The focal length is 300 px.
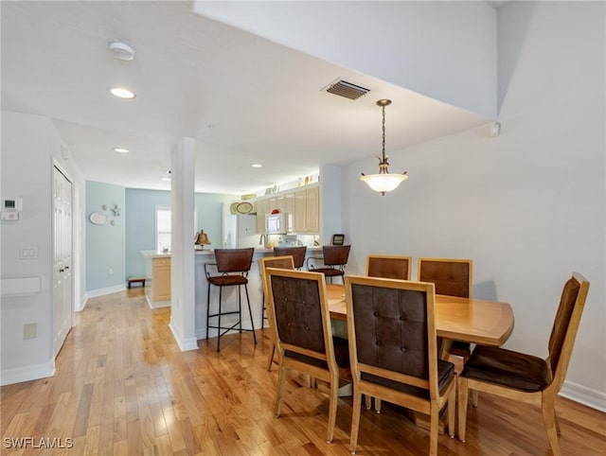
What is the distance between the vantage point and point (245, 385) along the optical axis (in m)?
2.58

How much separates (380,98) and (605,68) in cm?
165

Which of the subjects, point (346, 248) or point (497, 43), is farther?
point (346, 248)

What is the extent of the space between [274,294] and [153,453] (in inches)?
45.3

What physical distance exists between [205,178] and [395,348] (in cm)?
538

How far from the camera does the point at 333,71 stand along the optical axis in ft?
6.58

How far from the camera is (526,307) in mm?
2682

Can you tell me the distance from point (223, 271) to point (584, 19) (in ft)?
12.7

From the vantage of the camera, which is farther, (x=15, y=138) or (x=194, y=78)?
(x=15, y=138)

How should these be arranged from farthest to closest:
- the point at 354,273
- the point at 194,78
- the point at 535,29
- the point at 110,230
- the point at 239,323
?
1. the point at 110,230
2. the point at 354,273
3. the point at 239,323
4. the point at 535,29
5. the point at 194,78

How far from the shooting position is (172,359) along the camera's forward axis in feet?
10.3

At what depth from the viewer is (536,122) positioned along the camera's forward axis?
2.62 metres

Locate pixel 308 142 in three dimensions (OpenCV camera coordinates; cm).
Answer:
(6, -103, 362)

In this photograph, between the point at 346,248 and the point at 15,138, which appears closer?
the point at 15,138

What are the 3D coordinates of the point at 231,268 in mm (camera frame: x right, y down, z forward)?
(-823, 463, 3449)

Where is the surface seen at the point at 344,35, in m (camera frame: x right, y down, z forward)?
(0.27, -1.27, 1.97)

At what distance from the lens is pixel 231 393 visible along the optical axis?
245 cm

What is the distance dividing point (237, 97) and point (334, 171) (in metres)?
2.66

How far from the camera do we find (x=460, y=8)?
2652 millimetres

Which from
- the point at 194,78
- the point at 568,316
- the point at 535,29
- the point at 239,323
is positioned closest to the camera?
the point at 568,316

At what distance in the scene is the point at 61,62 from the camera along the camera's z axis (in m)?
1.92

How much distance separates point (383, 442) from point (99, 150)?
4503 millimetres

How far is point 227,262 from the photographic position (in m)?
3.42
